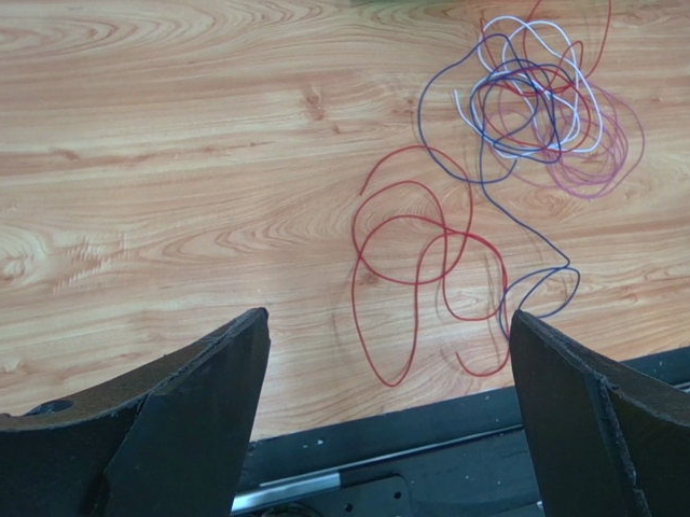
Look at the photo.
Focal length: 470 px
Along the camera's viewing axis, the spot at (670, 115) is 18.5 inches out.
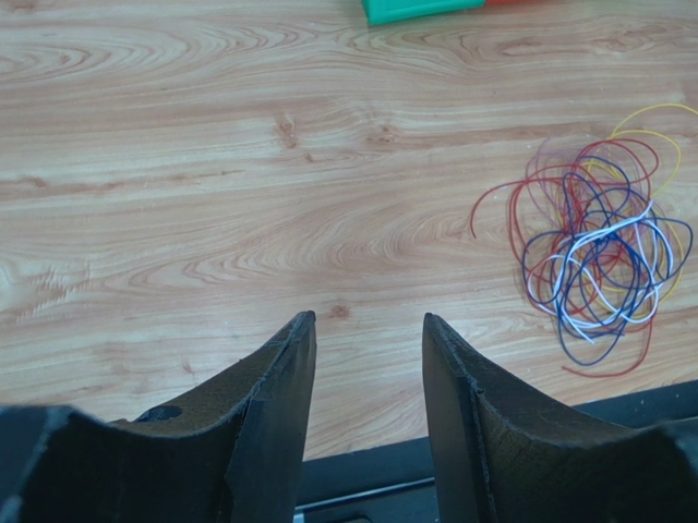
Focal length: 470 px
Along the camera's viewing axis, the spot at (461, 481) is 3.1 inches out.
